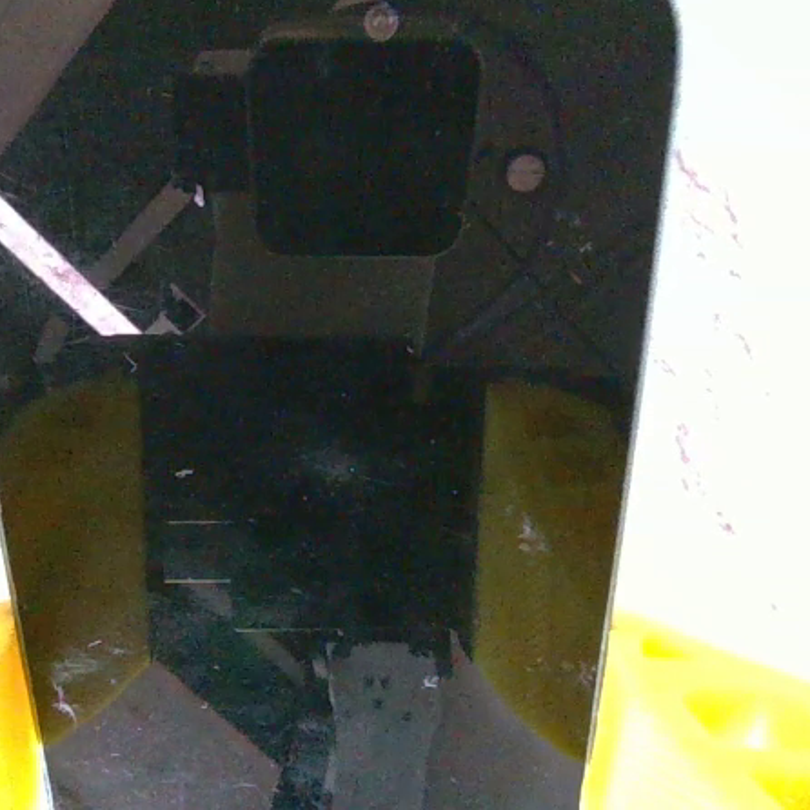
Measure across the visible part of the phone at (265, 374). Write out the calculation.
Physical size ≈ 6.4 cm
Edge pixels: (41, 373), (634, 377)
Size in the image = √((634 - 41)² + (377 - 373)²) = 593 px
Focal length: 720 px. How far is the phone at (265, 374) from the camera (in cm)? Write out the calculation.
Depth = focal length × physical size / size in the image = 720 × 6.4 / 593 = 7.8 cm
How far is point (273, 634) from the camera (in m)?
0.089
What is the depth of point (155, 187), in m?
0.073
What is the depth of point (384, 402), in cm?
7.9
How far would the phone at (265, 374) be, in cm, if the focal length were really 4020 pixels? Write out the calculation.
Depth = focal length × physical size / size in the image = 4020 × 6.4 / 593 = 43.4 cm
